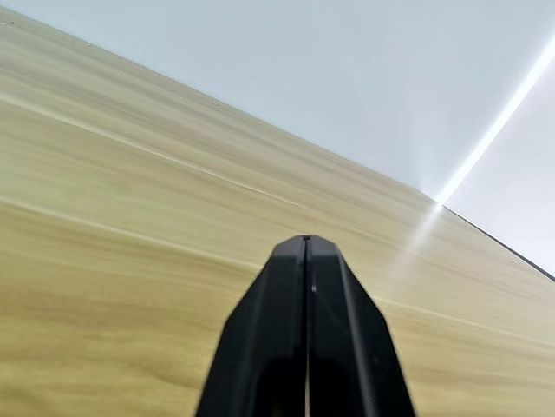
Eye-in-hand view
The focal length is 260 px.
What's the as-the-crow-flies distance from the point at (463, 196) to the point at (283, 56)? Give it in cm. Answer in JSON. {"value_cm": 60.0}
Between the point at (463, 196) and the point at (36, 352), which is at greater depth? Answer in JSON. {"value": "point at (463, 196)"}
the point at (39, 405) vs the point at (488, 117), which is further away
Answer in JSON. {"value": "point at (488, 117)"}
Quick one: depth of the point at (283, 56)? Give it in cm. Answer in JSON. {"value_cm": 51.4}
